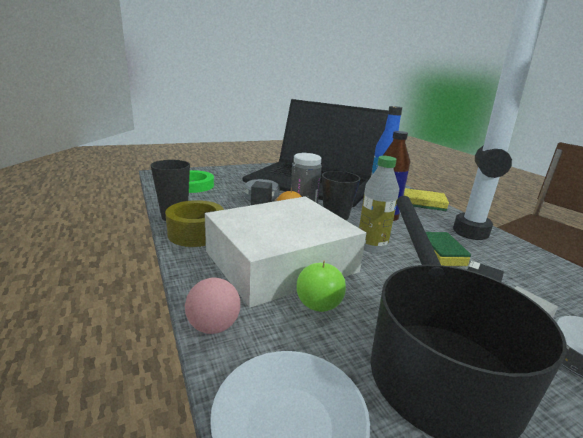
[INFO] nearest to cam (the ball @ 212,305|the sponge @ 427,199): ball
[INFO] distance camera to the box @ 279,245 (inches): 19.8
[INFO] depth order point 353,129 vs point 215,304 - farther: point 353,129
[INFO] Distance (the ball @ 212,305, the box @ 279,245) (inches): 5.4
